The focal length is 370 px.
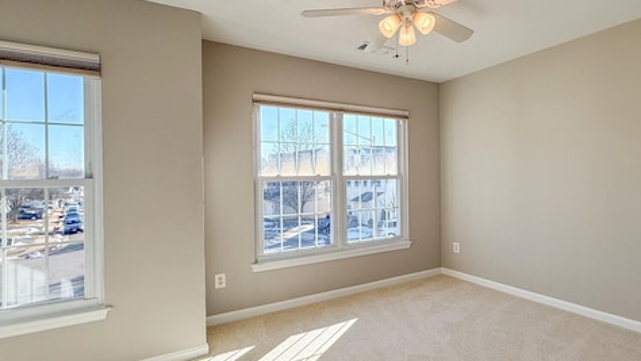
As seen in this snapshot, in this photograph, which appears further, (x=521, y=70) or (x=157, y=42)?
(x=521, y=70)

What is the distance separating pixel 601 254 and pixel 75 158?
3981mm

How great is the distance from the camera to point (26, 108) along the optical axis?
7.61 ft

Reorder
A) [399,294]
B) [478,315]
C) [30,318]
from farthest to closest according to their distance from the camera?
1. [399,294]
2. [478,315]
3. [30,318]

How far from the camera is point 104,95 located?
2.43 meters

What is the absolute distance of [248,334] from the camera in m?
3.00

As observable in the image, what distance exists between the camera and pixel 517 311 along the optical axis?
125 inches

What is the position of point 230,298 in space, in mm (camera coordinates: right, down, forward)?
(-769, 1028, 3305)

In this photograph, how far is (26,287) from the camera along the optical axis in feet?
7.67

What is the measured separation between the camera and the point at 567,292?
313 cm

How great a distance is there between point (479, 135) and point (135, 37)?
3.34m

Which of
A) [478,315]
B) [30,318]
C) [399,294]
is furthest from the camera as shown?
[399,294]

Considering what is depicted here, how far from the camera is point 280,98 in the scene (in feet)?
11.4

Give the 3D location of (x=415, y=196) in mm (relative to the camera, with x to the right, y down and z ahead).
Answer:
(1155, 195, 4306)

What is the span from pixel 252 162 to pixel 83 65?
1431 mm

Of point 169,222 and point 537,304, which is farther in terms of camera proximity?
point 537,304

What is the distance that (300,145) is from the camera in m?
3.70

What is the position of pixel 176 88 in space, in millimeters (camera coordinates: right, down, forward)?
(-971, -630, 2618)

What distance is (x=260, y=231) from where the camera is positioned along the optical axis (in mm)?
3478

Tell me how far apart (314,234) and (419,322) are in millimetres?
1326

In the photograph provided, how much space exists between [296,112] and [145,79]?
145 cm

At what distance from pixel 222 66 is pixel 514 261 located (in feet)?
11.1

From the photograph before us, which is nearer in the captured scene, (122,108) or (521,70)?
(122,108)
